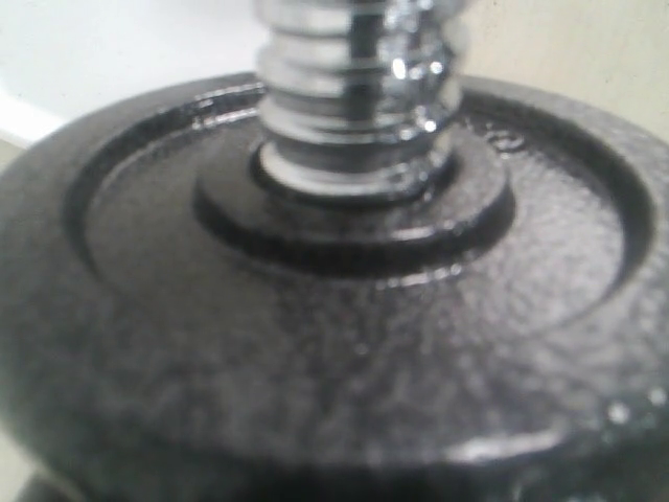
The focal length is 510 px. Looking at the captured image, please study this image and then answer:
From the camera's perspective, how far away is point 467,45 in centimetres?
23.1

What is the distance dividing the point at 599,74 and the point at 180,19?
19.1 centimetres

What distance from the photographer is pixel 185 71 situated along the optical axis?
24.4cm

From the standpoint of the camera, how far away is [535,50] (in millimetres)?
225

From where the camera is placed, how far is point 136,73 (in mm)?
248

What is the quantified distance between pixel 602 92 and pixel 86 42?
0.240 meters

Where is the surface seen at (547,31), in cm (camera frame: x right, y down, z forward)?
(9.3, -8.5, 22.5)

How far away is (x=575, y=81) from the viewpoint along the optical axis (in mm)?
223

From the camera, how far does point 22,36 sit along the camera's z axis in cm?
25.8

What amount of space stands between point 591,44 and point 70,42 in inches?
9.51

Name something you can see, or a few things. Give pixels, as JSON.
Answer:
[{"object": "threaded bar", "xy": [355, 94]}]

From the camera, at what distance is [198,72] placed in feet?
0.797

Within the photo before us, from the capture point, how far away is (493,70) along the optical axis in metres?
0.230

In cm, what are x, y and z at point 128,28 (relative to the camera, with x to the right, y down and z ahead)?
(-9.8, -9.6, 25.0)
